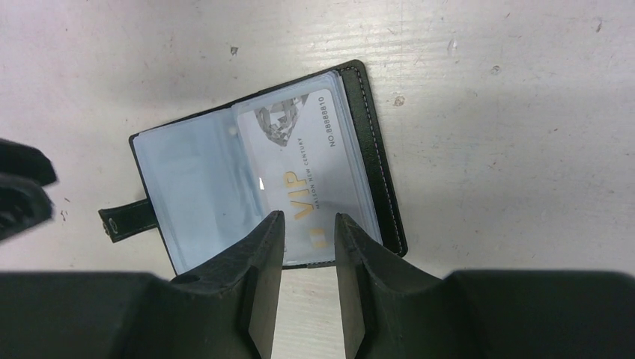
The left/right displacement of the white VIP card at column 290, row 130 relative to the tool tip is 0.010 metres to the left.
In camera coordinates, the card holder at column 351, row 70 has a depth of 0.157 metres.
The arm's lateral step to align the jaws with the card holder at column 351, row 70 is 0.021 metres to the right.
The fingertips would draw even with the white VIP card at column 290, row 130 after a forward move of 0.045 metres.
